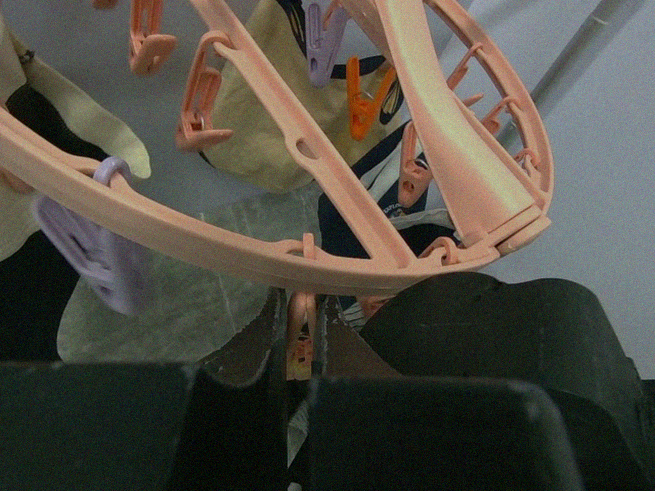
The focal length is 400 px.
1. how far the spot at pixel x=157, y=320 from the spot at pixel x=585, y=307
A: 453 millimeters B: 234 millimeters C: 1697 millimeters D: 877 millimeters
A
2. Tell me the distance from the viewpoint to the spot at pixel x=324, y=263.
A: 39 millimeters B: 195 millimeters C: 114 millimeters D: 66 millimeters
C
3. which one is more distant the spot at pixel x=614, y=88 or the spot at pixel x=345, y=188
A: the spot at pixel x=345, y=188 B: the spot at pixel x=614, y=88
B
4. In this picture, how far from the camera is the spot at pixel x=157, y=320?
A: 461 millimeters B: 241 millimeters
A
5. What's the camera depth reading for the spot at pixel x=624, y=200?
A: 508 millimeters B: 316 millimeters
A
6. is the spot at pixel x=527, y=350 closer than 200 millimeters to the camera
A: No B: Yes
B
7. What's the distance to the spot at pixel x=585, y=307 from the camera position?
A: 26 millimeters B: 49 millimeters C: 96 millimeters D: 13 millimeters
C
